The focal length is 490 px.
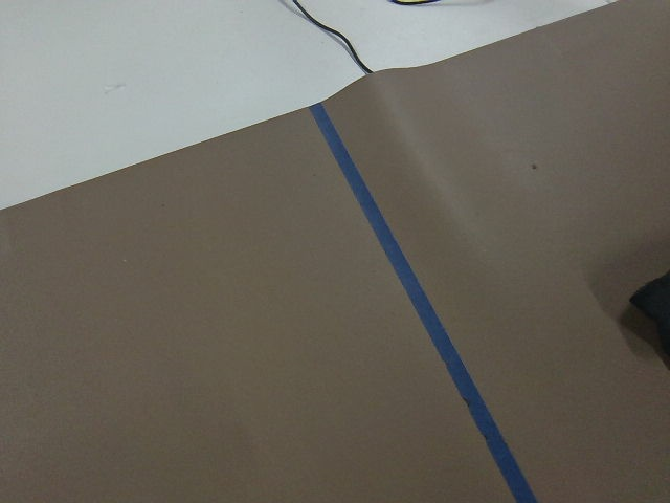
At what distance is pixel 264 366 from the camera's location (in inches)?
11.41

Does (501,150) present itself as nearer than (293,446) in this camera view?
No

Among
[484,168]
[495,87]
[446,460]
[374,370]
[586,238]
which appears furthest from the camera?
[495,87]

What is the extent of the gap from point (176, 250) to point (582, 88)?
32.7cm

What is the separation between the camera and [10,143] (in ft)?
1.602

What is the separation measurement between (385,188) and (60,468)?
0.260 meters

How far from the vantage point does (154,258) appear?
12.65 inches

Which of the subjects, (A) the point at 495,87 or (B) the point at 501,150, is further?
(A) the point at 495,87

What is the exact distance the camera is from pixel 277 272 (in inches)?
12.40

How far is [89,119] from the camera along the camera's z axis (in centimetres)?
50.0

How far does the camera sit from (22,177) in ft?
1.545

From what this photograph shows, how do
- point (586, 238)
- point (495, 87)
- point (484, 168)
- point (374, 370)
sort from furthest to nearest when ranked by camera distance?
point (495, 87)
point (484, 168)
point (586, 238)
point (374, 370)

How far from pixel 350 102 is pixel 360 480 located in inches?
10.30

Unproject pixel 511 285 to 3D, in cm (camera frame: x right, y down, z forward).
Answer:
(11.1, 2.0, 30.7)

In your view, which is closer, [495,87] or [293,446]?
[293,446]

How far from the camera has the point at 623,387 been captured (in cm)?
28.0

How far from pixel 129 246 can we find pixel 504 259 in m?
0.247

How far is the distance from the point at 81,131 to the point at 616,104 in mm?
488

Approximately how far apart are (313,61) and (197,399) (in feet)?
1.279

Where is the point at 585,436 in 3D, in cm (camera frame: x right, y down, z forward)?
(13.8, 10.1, 26.9)

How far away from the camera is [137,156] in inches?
18.89

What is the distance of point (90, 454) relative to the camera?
271mm

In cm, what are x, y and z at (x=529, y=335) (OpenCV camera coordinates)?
(11.7, 4.9, 29.3)
